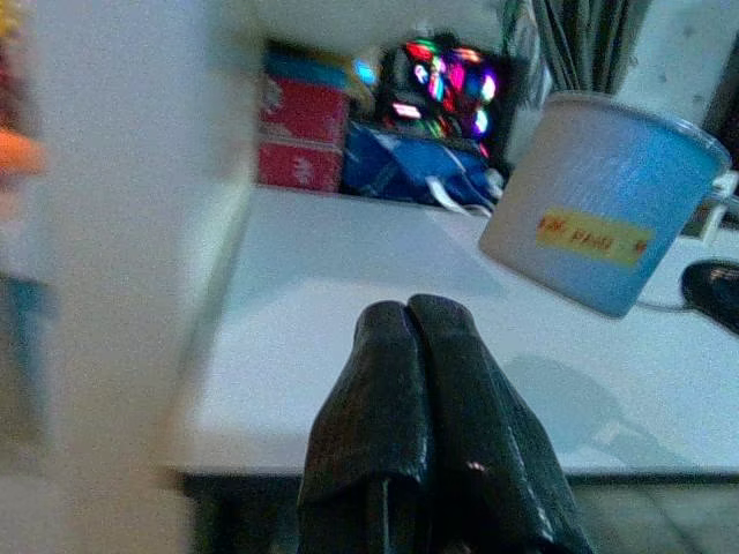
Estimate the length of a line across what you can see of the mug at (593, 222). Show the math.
Real size ~ 8.4 cm
Edge pixels: (558, 294), (648, 113)
Apparent size = sqrt((648 - 558)**2 + (294 - 113)**2) = 202 px
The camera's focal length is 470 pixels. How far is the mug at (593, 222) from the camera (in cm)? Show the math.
Depth = focal length * real size / apparent size = 470 * 8.4 / 202 = 19.5 cm
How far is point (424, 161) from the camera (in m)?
0.908
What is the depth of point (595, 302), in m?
0.216
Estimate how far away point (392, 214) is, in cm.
81.9
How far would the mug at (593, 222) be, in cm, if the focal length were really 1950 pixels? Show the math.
Depth = focal length * real size / apparent size = 1950 * 8.4 / 202 = 81.1 cm
